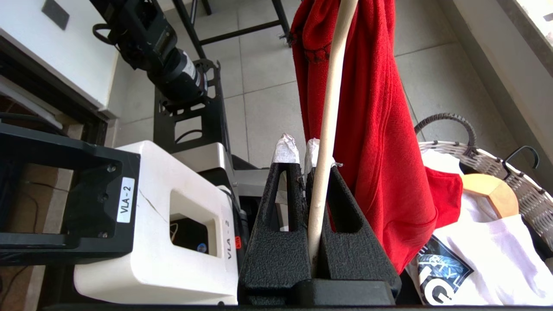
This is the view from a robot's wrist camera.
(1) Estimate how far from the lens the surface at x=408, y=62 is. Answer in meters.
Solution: 1.077
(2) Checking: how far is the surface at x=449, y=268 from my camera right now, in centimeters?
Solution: 47.1
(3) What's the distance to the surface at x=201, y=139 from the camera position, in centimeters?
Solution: 55.2
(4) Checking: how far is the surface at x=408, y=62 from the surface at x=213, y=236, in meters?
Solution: 1.005
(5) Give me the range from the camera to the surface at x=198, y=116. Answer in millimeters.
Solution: 596
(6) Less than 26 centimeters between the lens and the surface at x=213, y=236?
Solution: nope
